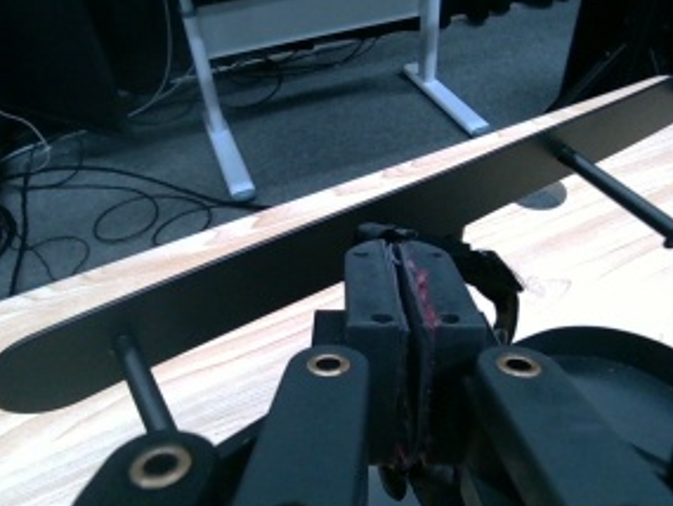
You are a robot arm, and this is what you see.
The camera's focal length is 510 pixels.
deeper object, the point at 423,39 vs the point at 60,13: the point at 423,39
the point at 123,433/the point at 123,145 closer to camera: the point at 123,433
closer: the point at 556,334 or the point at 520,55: the point at 556,334
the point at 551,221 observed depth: 0.39 meters
